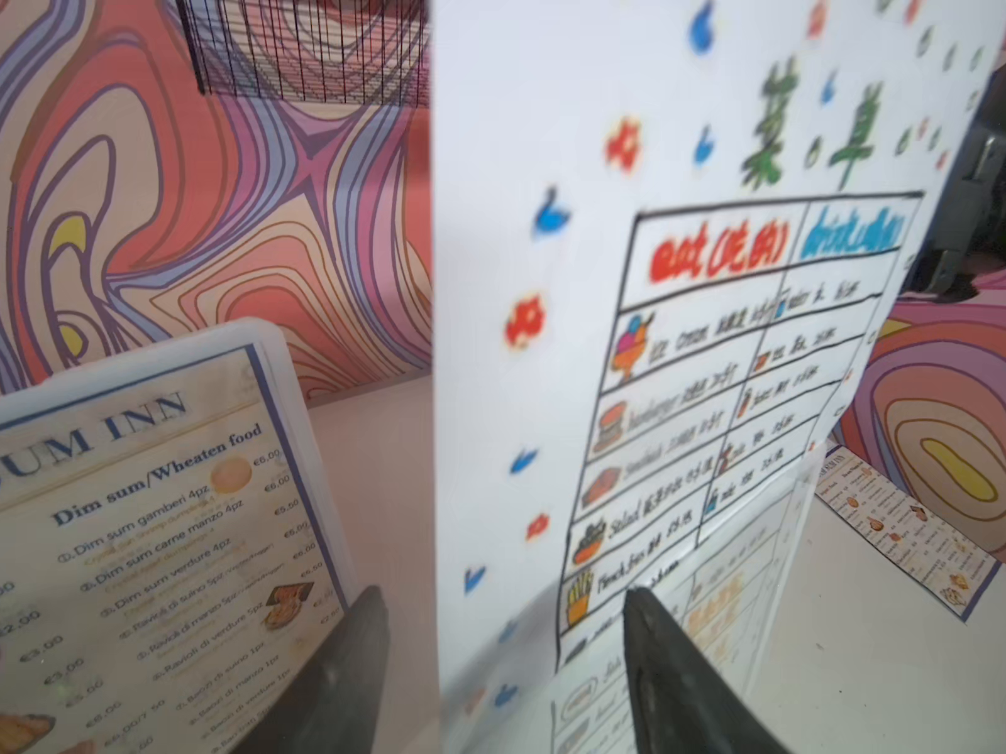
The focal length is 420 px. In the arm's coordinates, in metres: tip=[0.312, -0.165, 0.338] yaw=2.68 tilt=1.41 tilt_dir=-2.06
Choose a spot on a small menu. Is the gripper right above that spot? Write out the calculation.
Small menu: pixel (119, 551)
Where the gripper would land: (502, 609)
Offset right in the picture ≈ -0.162 m
Offset up in the picture ≈ 0.062 m
Picture right, in the arm's axes = (cos(yaw), sin(yaw)) = (cos(2.68), sin(2.68)) = (-0.895, 0.445)
Picture up, in the arm's axes = (-sin(yaw), cos(yaw)) = (-0.445, -0.895)
Move = offset right × picture right + offset up × picture up = -0.162 × (-0.895, 0.445) + 0.062 × (-0.445, -0.895) = (0.117, -0.128) m
Target = tip + move = (0.312, -0.165) + (0.117, -0.128) = (0.429, -0.293) m
Length of the move = √(0.117² + (-0.128)²) = 0.173 m
Lined up (within 0.02 m)? 0.173 ≥ 0.02, so no
